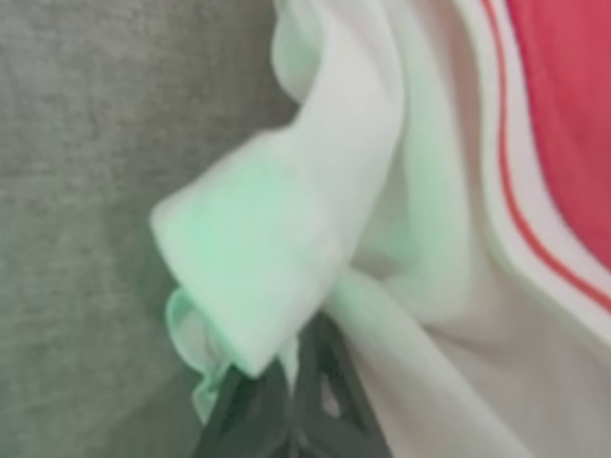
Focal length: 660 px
Depth reading at point 4,224?
Point 4,224 sits about 6.8 centimetres away.
If you stretched a string from point 205,26 straight to point 18,144, how long would it be?
Close to 3.0 centimetres.
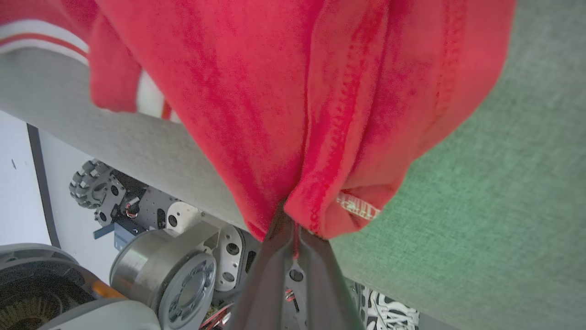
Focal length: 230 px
Depth reading at point 451,182?
Point 451,182 sits about 9.1 centimetres away.
If you stretched a string from point 127,196 straight to point 460,162, how long would it be?
Close to 48.4 centimetres.
